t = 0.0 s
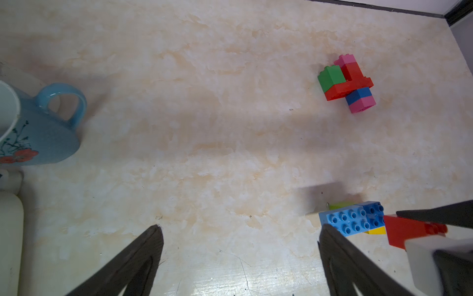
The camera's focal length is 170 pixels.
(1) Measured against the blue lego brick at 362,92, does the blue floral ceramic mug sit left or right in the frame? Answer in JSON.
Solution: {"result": "left"}
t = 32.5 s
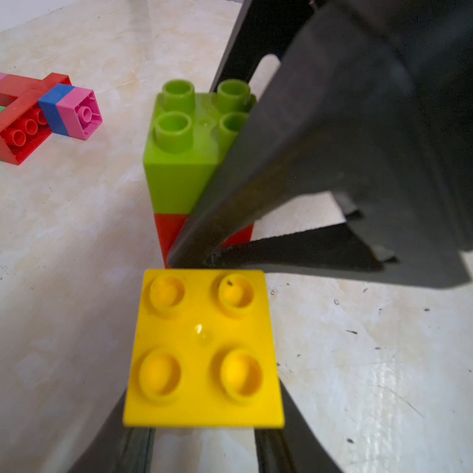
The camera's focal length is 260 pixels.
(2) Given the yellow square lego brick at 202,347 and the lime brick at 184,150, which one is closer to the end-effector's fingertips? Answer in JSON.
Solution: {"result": "yellow square lego brick"}
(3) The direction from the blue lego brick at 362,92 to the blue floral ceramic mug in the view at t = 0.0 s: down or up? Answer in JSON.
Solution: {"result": "down"}
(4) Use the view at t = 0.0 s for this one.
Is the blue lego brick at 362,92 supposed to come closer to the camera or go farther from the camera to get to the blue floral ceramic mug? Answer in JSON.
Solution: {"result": "closer"}
